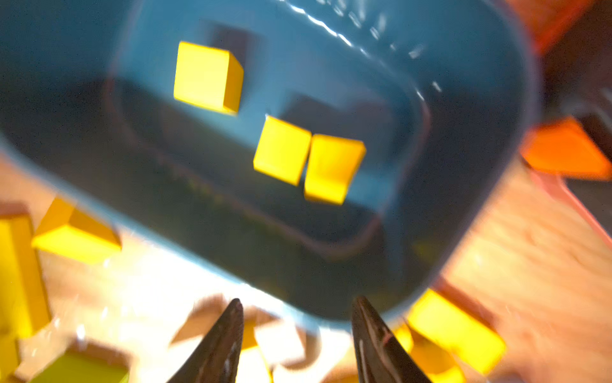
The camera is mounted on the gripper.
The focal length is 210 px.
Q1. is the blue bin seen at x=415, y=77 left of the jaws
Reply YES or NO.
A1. NO

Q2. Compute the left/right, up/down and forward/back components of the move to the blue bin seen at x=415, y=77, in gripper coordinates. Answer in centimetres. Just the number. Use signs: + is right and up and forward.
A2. (+7.9, +8.5, +10.3)

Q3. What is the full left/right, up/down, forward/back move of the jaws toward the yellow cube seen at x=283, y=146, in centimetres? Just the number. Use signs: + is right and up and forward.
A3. (-1.1, +5.0, +6.7)

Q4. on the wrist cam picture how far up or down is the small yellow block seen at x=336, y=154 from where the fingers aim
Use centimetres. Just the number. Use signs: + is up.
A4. +4.6

